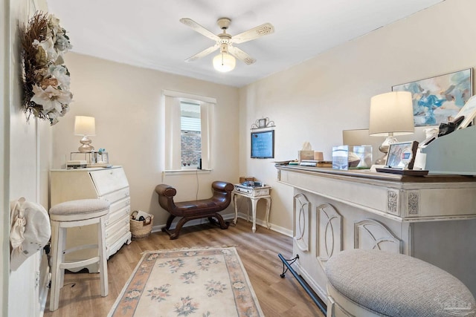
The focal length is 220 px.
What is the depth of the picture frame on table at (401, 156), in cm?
104.1
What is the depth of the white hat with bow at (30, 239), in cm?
79.2
